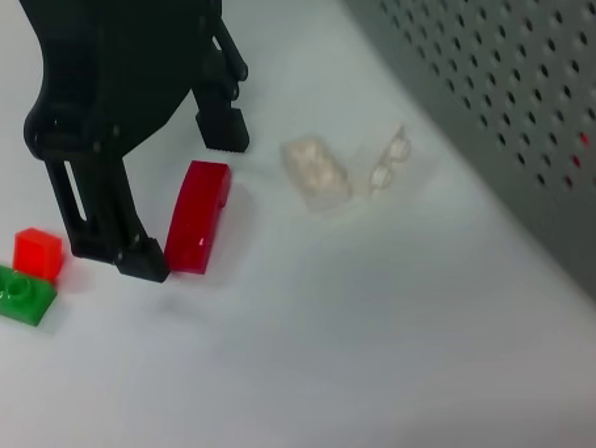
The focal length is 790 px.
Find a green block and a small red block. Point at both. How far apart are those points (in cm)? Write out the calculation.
Green block: pixel (8, 292), depth ≈ 29.7 cm
Small red block: pixel (38, 251), depth ≈ 30.5 cm
Gap in the image plane ≈ 1.7 cm
Depth gap = 30.5 − 29.7 = 0.8 cm
Straight-line distance = √(gap in the image plane² + depth gap²) = √(1.7² + 0.8²) = 1.9 cm
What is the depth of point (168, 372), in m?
0.280
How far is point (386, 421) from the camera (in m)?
0.258
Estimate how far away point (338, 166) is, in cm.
31.8
